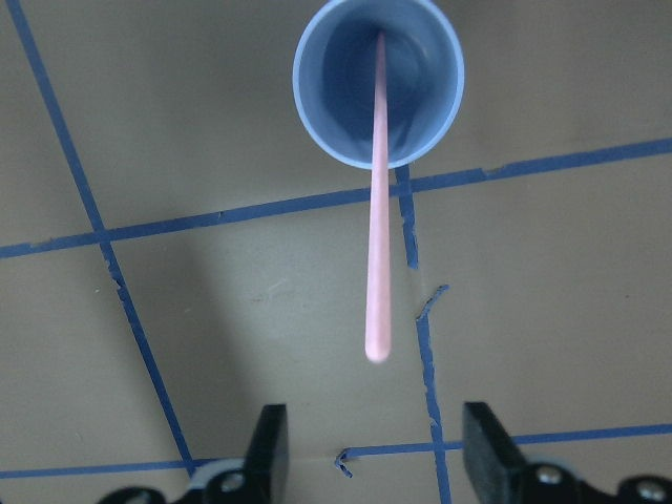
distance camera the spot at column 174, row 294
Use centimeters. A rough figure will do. about 40 centimeters
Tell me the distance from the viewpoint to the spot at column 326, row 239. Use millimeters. about 371 millimeters
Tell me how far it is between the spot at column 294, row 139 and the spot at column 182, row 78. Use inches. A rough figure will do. about 3 inches
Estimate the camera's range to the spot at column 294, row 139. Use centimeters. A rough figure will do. about 34 centimeters
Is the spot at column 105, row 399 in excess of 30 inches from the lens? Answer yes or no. no
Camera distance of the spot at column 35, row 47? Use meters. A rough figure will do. about 0.34 meters
